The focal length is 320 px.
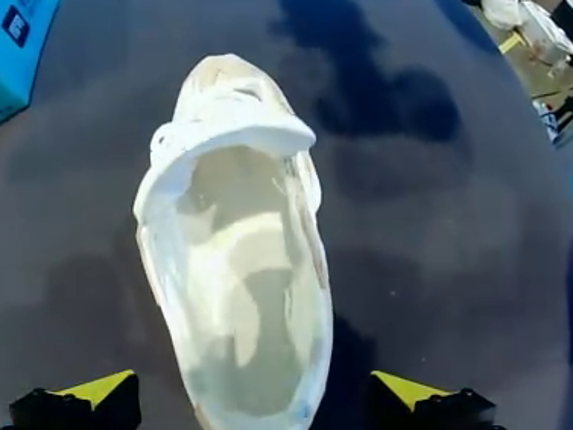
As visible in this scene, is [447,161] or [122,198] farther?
[447,161]

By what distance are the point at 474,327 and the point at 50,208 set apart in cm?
41.6

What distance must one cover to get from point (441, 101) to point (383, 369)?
27.4 cm

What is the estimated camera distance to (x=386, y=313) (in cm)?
24.1

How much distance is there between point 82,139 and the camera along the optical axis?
278 mm

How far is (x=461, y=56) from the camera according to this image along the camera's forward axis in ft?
1.088

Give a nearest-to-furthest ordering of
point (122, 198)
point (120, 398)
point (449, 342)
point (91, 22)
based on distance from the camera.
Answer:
point (120, 398) < point (449, 342) < point (122, 198) < point (91, 22)

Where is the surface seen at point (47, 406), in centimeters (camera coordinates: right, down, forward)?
(-6.0, 4.7, 5.3)

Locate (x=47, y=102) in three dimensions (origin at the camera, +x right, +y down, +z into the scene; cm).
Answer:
(-28.1, -14.9, 29.4)

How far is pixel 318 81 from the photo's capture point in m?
0.303

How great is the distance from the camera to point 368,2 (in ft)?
1.150

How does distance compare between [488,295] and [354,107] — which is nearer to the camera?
[488,295]

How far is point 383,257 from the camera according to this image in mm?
254

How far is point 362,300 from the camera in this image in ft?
0.799

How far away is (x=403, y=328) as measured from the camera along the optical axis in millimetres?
238

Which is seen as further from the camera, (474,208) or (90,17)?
(90,17)

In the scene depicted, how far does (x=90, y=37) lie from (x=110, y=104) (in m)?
0.150

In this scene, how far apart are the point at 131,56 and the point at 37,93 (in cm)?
13.9

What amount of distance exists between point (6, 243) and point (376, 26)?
486 mm

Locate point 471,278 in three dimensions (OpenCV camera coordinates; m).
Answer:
(0.169, 0.052, 0.252)

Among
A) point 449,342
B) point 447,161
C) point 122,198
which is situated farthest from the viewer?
point 447,161

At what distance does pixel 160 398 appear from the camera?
213 mm

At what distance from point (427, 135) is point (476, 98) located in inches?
4.19
